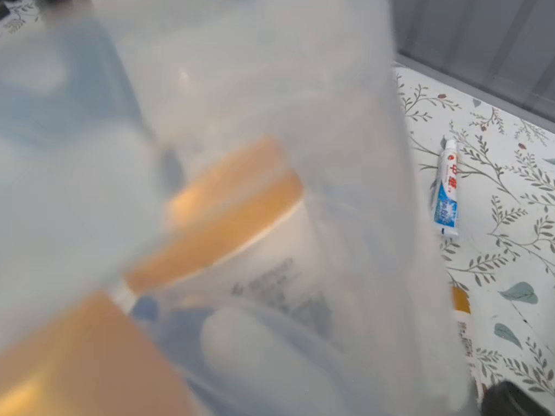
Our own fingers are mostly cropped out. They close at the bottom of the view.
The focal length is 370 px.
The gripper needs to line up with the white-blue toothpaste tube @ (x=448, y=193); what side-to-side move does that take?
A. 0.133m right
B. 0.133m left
A
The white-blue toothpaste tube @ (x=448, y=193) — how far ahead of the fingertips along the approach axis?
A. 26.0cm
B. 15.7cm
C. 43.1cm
A
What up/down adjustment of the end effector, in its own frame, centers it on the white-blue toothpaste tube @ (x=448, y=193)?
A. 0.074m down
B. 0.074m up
A
